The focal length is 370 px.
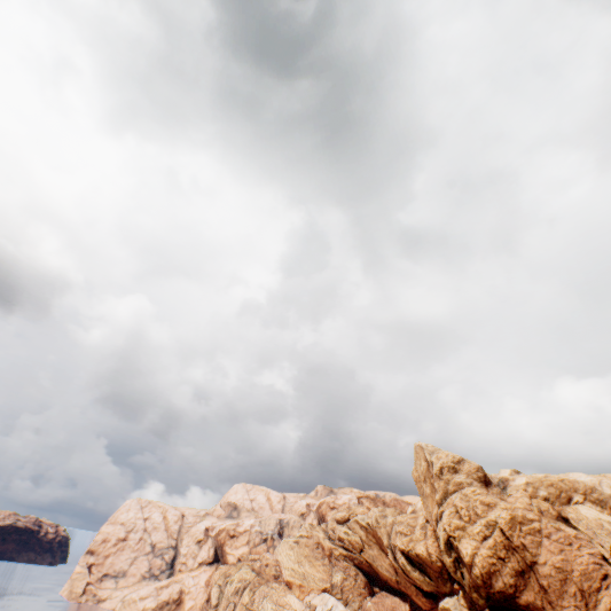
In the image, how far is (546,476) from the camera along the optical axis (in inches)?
2672

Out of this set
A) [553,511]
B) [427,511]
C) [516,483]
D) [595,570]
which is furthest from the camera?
[427,511]

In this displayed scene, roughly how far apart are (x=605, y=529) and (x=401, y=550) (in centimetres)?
3605

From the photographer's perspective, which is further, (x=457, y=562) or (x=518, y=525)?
(x=457, y=562)

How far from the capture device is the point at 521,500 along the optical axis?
205 ft

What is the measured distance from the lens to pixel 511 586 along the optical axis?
167ft

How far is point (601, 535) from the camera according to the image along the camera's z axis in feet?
184

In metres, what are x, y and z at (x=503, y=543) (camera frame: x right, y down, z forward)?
(27.90, 34.54, 53.34)

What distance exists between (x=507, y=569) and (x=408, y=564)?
92.5 ft

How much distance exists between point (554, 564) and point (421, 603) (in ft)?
138

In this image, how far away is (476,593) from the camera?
54496 mm

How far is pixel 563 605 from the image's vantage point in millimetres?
48535

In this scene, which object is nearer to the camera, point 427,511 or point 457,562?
point 457,562

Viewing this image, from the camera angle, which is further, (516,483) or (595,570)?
(516,483)

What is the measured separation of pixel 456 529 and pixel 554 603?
13080mm

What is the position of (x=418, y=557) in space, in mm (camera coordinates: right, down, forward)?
(21891, 50430, 72519)

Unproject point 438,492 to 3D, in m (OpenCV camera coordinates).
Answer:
(23.31, 34.06, 66.30)

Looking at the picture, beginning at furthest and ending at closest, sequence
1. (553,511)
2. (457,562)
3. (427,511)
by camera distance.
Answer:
(427,511)
(553,511)
(457,562)

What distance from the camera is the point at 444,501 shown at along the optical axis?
214 ft

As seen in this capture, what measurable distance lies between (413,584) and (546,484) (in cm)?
3473

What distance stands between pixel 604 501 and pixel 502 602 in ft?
87.7

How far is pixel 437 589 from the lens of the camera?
72.2 m

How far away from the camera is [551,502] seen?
6416cm
